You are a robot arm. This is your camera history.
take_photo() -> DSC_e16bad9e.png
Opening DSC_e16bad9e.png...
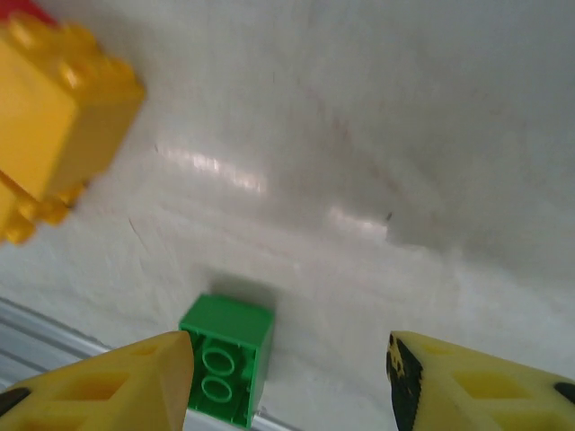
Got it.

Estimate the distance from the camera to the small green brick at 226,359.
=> ~138 mm
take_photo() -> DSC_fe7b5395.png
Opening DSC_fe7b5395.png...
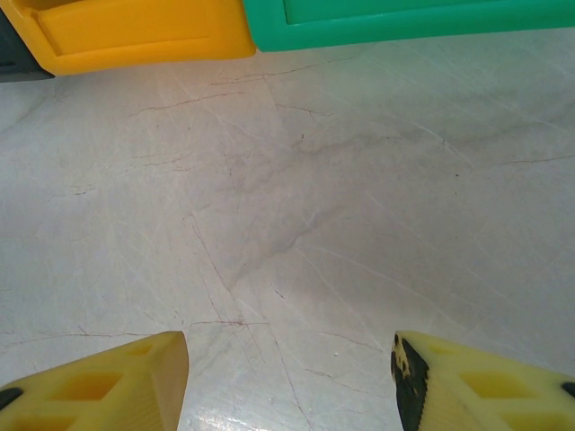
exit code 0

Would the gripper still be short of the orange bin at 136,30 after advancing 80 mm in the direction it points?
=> yep
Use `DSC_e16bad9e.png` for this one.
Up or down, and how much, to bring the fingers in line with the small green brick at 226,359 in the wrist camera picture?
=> down by 39 mm
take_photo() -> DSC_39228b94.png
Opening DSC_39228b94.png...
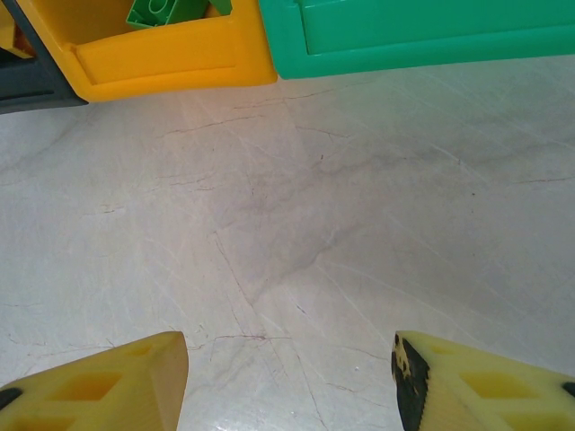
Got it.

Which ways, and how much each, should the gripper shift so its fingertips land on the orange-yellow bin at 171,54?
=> left by 55 mm, then up by 68 mm, then forward by 114 mm
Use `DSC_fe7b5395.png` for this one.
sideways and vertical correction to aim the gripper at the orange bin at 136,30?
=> left by 68 mm, then up by 78 mm
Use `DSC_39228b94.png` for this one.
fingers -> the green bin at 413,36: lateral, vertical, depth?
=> right by 45 mm, then up by 75 mm, then forward by 72 mm
